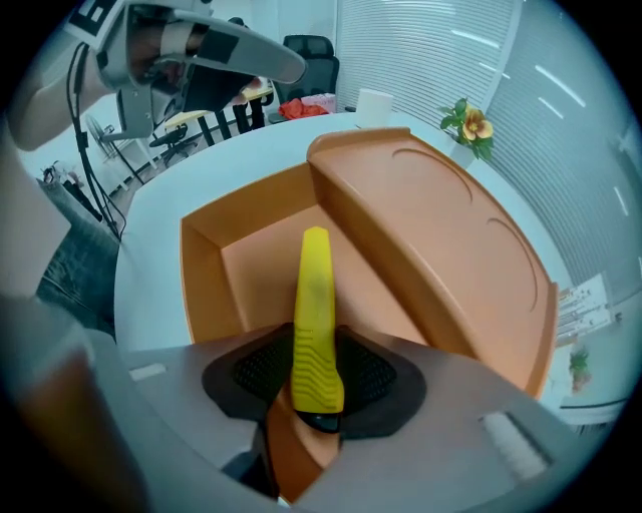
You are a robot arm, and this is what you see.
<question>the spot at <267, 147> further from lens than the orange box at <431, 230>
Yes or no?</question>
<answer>yes</answer>
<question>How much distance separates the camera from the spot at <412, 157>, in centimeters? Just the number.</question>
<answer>11.7</answer>
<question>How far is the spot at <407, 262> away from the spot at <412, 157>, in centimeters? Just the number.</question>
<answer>11.1</answer>
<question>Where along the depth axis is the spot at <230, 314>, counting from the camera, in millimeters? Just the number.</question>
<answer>109</answer>
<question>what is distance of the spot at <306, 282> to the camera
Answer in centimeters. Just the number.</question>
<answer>11.9</answer>
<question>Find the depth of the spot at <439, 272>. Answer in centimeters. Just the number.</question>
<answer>6.5</answer>
